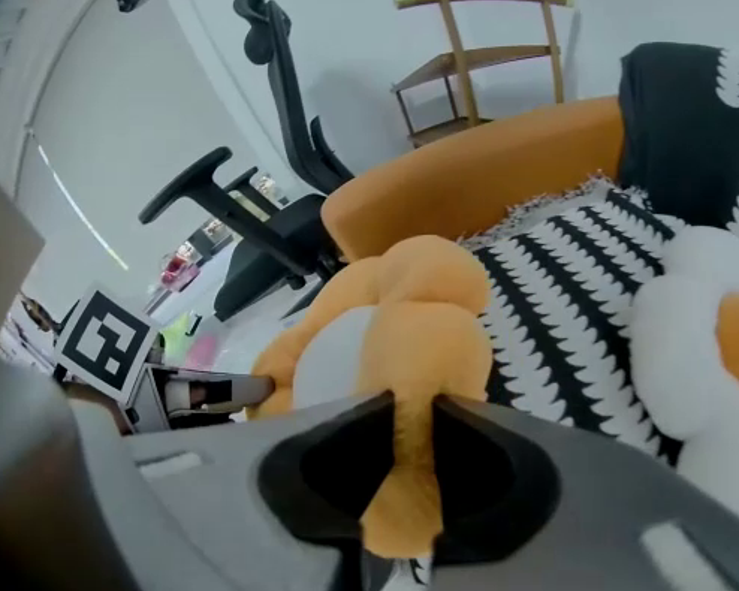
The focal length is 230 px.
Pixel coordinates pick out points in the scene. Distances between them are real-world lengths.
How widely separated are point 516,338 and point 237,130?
1.468m

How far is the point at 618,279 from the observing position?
16.5 cm

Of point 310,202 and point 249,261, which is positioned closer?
point 249,261

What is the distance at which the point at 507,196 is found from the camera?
0.935ft

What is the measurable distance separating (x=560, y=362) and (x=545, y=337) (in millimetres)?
32

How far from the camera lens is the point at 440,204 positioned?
11.75 inches

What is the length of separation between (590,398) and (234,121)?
1559mm

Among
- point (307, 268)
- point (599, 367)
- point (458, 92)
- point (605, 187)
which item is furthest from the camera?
point (458, 92)

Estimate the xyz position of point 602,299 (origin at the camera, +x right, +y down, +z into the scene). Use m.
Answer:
(0.248, 0.008, 0.168)

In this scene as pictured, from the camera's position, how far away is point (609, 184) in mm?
225

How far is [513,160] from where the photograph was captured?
0.826 ft

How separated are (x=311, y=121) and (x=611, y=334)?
2.844ft

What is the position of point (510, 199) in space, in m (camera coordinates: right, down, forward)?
(0.214, -0.149, 0.288)

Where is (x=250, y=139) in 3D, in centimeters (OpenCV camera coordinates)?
(-60.3, -73.0, 93.1)

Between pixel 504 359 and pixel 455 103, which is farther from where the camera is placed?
pixel 455 103

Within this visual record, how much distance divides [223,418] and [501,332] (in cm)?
28.6

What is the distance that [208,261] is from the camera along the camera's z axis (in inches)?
61.22

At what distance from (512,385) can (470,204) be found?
0.253 meters

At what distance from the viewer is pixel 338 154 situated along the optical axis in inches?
39.12

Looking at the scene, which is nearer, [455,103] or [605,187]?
[605,187]

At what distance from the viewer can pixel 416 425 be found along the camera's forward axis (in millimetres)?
99

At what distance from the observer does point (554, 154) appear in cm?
23.6

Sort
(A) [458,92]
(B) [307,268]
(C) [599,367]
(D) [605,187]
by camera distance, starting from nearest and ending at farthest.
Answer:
1. (C) [599,367]
2. (D) [605,187]
3. (B) [307,268]
4. (A) [458,92]
